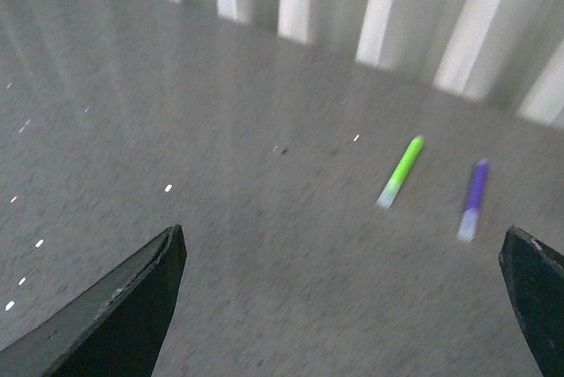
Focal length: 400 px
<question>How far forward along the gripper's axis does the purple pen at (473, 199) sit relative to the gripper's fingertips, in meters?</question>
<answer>I'd say 0.310m.</answer>
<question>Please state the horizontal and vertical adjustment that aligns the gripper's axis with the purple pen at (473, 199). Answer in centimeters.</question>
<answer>It's 19.6cm to the right and 21.1cm down.</answer>
